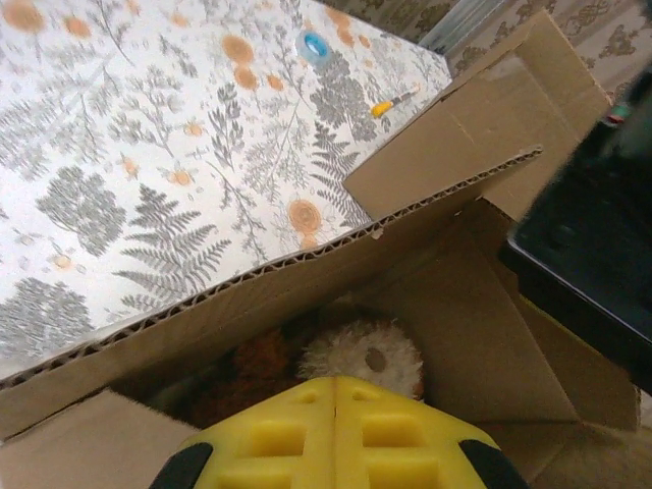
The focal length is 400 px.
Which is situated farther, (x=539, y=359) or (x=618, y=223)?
(x=539, y=359)

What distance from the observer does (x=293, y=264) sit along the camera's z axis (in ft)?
0.384

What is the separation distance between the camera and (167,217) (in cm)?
34.6

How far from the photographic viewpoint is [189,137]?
0.387 meters

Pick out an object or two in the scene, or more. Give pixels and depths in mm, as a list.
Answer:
- teddy bear (362,358): 242 mm
- box (490,336): 238 mm

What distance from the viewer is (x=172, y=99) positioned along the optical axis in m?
0.391

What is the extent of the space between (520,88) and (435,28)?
1.802 ft

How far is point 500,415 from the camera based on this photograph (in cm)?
24.5

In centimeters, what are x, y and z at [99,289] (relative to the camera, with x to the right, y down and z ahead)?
(-17.3, 3.4, 29.7)

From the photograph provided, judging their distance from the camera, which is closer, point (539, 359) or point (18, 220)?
point (539, 359)

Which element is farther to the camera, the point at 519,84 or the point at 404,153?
the point at 404,153

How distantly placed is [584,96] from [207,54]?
0.401m

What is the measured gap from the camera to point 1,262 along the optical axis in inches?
10.63

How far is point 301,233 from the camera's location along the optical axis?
41.9 centimetres

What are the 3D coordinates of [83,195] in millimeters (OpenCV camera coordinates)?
(-196, -39, 314)

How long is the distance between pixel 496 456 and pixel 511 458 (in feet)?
0.616

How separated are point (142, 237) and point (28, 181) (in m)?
0.089

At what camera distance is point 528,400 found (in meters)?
0.228
